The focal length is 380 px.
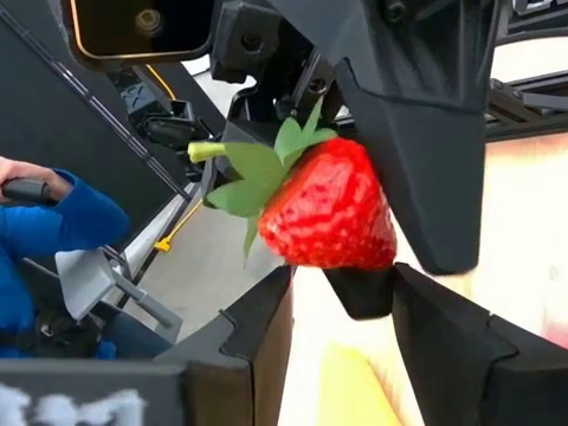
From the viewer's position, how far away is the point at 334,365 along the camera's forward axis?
30.6cm

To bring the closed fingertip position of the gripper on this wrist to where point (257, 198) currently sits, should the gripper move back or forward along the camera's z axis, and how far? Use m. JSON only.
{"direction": "back", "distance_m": 0.018}

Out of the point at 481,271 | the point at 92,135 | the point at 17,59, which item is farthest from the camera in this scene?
the point at 92,135

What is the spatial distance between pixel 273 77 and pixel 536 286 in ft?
0.864

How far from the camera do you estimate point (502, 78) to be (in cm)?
43.9

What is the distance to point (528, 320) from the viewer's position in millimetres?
268

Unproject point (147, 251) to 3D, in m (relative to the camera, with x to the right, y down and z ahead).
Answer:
(-0.754, 0.214, 2.156)

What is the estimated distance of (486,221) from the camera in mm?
336

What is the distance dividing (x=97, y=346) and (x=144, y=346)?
0.096 m

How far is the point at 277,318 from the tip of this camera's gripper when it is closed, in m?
0.036

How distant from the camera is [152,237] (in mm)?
2221

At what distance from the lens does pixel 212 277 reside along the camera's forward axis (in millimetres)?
1766

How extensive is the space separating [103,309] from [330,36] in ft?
3.575

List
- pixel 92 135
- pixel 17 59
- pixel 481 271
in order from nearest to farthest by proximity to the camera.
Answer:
pixel 481 271 → pixel 17 59 → pixel 92 135

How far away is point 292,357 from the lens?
13.80 inches

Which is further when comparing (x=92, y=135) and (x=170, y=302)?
(x=92, y=135)

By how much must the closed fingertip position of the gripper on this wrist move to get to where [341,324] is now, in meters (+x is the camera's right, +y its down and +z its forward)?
(0.037, 0.083, 0.237)

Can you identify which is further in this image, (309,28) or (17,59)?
(17,59)

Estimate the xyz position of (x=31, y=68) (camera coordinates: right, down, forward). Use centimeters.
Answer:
(-117.5, -67.5, 182.9)

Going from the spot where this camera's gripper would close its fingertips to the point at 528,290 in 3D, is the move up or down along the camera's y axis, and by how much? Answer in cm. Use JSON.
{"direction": "down", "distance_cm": 4.0}

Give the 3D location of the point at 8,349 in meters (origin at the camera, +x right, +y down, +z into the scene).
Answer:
(-0.462, 0.230, 0.658)

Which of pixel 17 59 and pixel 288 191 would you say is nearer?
pixel 288 191

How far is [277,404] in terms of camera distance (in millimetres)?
83

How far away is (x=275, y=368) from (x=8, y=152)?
2.178 m

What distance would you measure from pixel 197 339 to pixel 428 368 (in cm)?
4.8

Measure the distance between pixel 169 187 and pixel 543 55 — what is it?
2.192 metres

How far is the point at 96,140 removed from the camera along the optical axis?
207.2 cm
